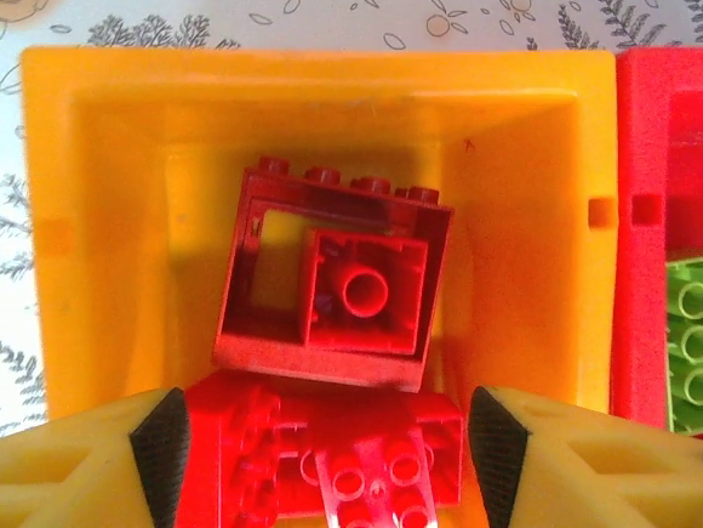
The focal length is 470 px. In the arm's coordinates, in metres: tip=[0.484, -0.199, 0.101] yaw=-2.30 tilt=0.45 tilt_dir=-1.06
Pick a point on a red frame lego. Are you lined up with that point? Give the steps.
Red frame lego: pixel (318, 362)
Going straight down, the gripper lands at: (303, 351)
Error right in the image ≈ 0.005 m
Error up in the image ≈ -0.004 m
Image right, in the arm's axes = (cos(yaw), sin(yaw)) = (cos(-2.30), sin(-2.30)) = (-0.666, -0.746)
Image up, in the arm's axes = (-sin(yaw), cos(yaw)) = (0.746, -0.666)
Move = error right × image right + error up × image up = 0.005 × (-0.666, -0.746) + (-0.004) × (0.746, -0.666) = (-0.006, -0.001) m
New position = tip + move = (0.484, -0.199) + (-0.006, -0.001) = (0.478, -0.200) m
Length of the move = √((-0.006)² + (-0.001)²) = 0.006 m
Lined up (within 0.02 m)? 0.006 < 0.02, so yes
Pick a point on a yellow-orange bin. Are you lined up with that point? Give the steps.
Yellow-orange bin: pixel (291, 67)
Going straight down, the gripper lands at: (303, 351)
Error right in the image ≈ -0.006 m
Error up in the image ≈ 0.067 m
Image right, in the arm's axes = (cos(yaw), sin(yaw)) = (cos(-2.30), sin(-2.30)) = (-0.666, -0.746)
Image up, in the arm's axes = (-sin(yaw), cos(yaw)) = (0.746, -0.666)
Move = error right × image right + error up × image up = -0.006 × (-0.666, -0.746) + 0.067 × (0.746, -0.666) = (0.054, -0.040) m
New position = tip + move = (0.484, -0.199) + (0.054, -0.040) = (0.538, -0.239) m
Length of the move = √(0.054² + (-0.040)²) = 0.067 m
Lined up (within 0.02 m)? 0.067 ≥ 0.02, so no
